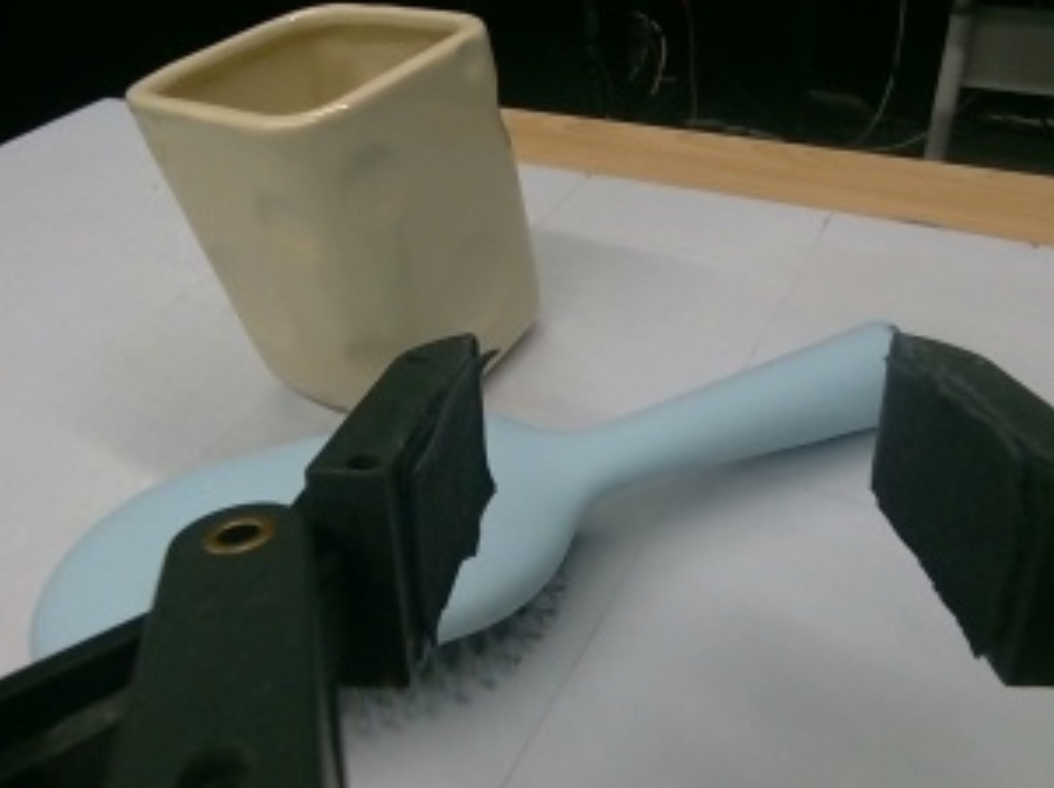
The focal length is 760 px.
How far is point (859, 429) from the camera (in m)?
0.22
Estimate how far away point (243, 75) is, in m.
0.23
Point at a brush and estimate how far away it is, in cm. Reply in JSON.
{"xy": [800, 401], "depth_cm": 20.7}
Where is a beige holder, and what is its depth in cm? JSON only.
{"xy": [320, 127], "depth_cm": 17.8}
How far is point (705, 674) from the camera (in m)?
0.18
